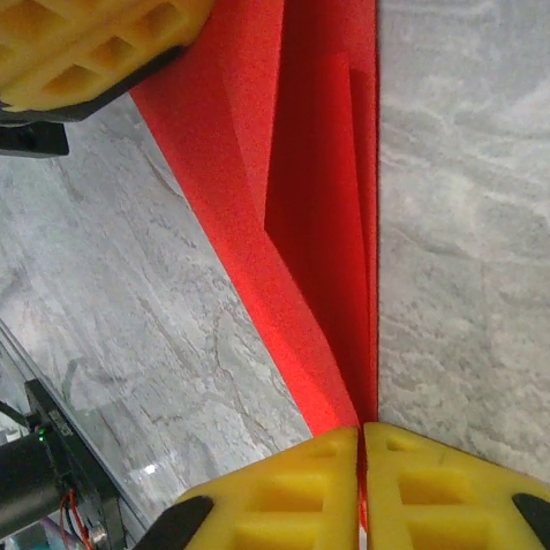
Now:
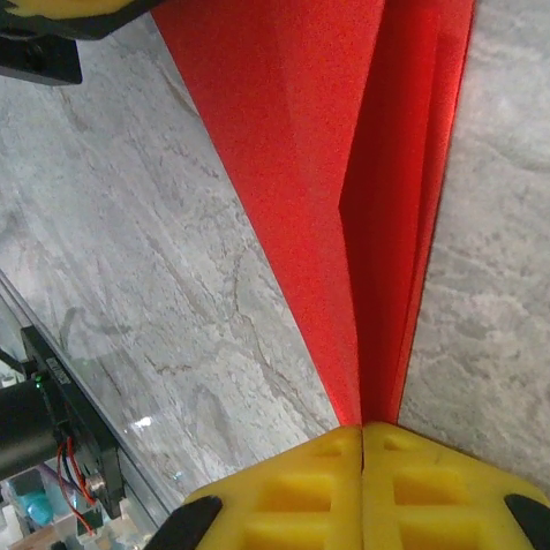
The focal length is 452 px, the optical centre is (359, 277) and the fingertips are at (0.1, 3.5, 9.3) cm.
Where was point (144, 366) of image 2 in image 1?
[140, 417]
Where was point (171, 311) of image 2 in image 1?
[162, 366]
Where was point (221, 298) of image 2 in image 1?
[205, 353]
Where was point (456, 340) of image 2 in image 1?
[393, 392]
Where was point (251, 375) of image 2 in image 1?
[234, 424]
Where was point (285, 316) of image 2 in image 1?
[258, 370]
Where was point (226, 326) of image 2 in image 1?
[210, 380]
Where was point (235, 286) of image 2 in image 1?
[216, 343]
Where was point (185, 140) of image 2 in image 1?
[167, 214]
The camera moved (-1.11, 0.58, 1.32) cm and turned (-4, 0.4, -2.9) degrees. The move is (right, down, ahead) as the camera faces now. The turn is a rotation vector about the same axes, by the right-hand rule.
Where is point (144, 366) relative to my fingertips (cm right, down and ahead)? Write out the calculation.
Same point in image 1: (140, 417)
Lens distortion: small
Without the rotation = (140, 417) rotated by (4, -0.4, 2.9) degrees = (134, 372)
Shift in x = 134 - 144 = -10 px
Pixels from centre = 134 - 359 = -225 px
Depth = (focal length * move right - pixels from centre * move ahead) / shift = (452 * (-1.11) - (-225) * 1.32) / (-10) = (-501.72 - (-297)) / (-10) = -204.72 / (-10) = 20.5 cm
Right of the camera = (x - centre x) * depth / focal length = (144 - 359) * 20.5 / 452 = -9.8 cm
Down from the camera = (y - centre y) * depth / focal length = (366 - 277) * 20.5 / 452 = 4.0 cm
From the fingertips = (right, down, depth) - fingertips = (-9.8, 4.0, 20.5) - (0.1, 3.5, 9.3) = (-9.9, 0.5, 11.2) cm
Between the fingers? no
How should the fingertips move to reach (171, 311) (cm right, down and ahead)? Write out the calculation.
Same point in image 1: (162, 366)
Lens distortion: small
Without the rotation = (162, 366) rotated by (4, -0.4, 2.9) degrees = (157, 324)
Shift in x = 157 - 171 = -14 px
Pixels from centre = 157 - 359 = -202 px
Depth = (focal length * move right - pixels from centre * move ahead) / shift = (452 * (-1.11) - (-202) * 1.32) / (-14) = (-501.72 - (-266.64)) / (-14) = -235.08 / (-14) = 16.8 cm
Right of the camera = (x - centre x) * depth / focal length = (171 - 359) * 16.8 / 452 = -7.0 cm
Down from the camera = (y - centre y) * depth / focal length = (311 - 277) * 16.8 / 452 = 1.3 cm
From the fingertips = (right, down, depth) - fingertips = (-7.0, 1.3, 16.8) - (0.1, 3.5, 9.3) = (-7.1, -2.2, 7.5) cm
Between the fingers? no
